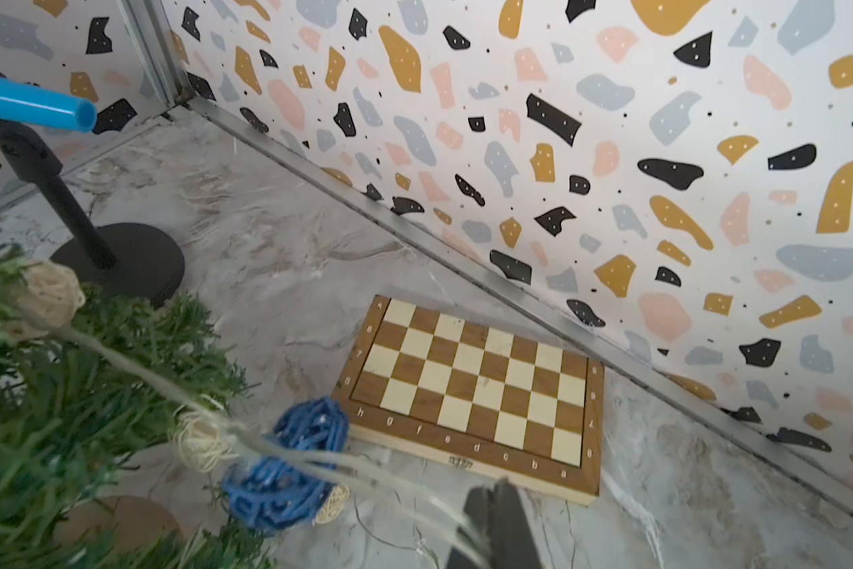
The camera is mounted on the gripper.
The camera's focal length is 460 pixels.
Distance of the chessboard from the lens? A rough figure will do. Answer in a sentence.

The camera sees the chessboard at a depth of 41 centimeters.

Estimate the physical length of the chessboard from the picture. A rough figure will do. Answer in a sentence.

The longest measurement of the chessboard is around 24 centimeters.

